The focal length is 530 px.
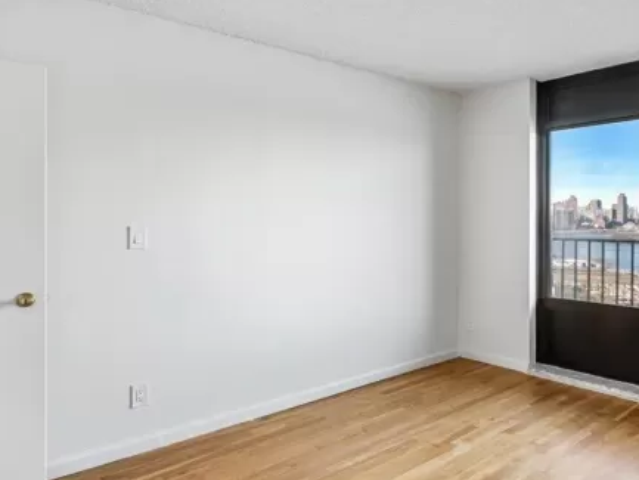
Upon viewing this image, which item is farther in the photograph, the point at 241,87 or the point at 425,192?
the point at 425,192

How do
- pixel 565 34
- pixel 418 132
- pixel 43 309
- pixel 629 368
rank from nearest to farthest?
pixel 43 309, pixel 565 34, pixel 629 368, pixel 418 132

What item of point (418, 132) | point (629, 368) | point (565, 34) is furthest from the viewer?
point (418, 132)

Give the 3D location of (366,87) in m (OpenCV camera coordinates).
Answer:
(0.39, -1.21, 4.17)

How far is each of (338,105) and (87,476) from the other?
2806 mm

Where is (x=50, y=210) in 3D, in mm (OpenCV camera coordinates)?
(-1332, -152, 2843)

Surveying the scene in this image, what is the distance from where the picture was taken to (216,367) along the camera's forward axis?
341cm

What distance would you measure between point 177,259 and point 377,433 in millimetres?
1596

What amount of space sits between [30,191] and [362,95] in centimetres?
242

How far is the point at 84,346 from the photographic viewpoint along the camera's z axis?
2958mm

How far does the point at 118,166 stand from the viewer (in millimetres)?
3040

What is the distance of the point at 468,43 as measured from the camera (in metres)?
3.41

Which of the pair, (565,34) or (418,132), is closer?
(565,34)

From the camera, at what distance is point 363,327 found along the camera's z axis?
422 centimetres

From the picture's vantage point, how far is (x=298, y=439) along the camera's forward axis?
3.21 m

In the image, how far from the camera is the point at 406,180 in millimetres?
4462

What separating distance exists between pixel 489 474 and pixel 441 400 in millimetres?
1101

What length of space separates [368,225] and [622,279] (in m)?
2.08

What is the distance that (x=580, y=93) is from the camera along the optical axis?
13.3 ft

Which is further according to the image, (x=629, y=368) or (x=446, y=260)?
(x=446, y=260)

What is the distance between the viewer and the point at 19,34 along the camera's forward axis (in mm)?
2771

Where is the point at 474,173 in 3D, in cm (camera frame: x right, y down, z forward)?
(144, -62, 473)

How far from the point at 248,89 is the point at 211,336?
5.24 feet
